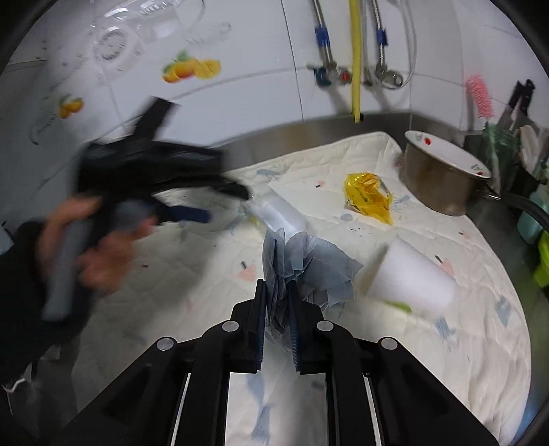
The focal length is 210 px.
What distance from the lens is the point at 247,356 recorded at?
64 mm

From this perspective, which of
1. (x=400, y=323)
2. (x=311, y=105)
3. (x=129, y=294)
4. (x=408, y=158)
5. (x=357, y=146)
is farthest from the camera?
(x=357, y=146)

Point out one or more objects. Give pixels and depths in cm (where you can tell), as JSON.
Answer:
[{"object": "yellow wrapper", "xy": [369, 197], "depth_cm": 28.6}, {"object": "metal pot", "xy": [443, 175], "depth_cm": 23.9}, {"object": "crumpled blue tissue", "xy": [319, 264], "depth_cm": 14.7}, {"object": "white paper cup", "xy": [408, 278], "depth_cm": 16.1}, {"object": "bottle", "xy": [278, 209], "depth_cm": 30.2}, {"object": "pink brush", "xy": [480, 96]}]

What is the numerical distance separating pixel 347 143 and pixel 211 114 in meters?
0.273

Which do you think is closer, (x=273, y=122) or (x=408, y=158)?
(x=408, y=158)

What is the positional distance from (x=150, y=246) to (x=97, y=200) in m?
0.248

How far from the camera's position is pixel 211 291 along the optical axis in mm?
259

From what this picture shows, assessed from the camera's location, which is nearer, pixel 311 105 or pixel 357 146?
pixel 311 105

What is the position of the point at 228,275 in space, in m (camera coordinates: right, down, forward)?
(-0.061, 0.056, 0.274)

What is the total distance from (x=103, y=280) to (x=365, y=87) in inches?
20.97

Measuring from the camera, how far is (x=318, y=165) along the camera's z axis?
400mm

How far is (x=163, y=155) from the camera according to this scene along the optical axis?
0.135 m

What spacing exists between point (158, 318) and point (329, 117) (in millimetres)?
454

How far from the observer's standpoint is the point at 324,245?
15.0cm

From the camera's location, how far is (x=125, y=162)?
118mm

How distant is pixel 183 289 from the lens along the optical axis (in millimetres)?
267

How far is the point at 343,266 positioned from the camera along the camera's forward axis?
14.8 cm

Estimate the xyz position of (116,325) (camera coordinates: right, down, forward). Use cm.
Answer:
(-23.8, 13.9, 23.1)
